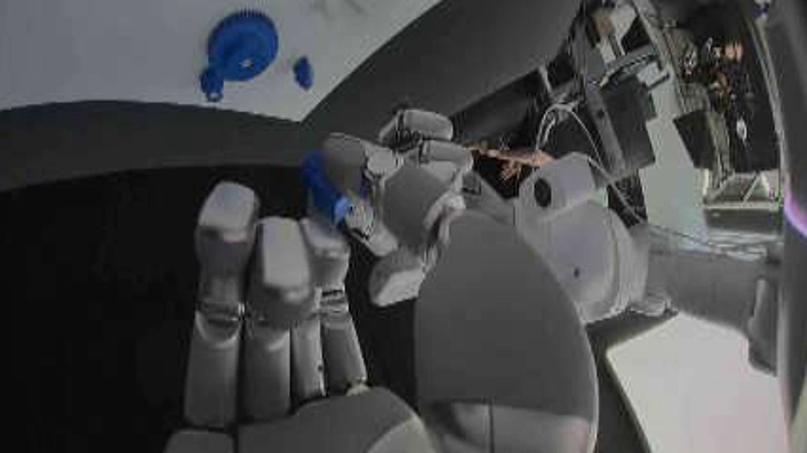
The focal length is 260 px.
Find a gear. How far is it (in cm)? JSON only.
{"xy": [237, 46], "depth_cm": 16.2}
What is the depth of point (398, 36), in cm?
26.8
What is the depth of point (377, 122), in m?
0.50
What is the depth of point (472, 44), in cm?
33.5
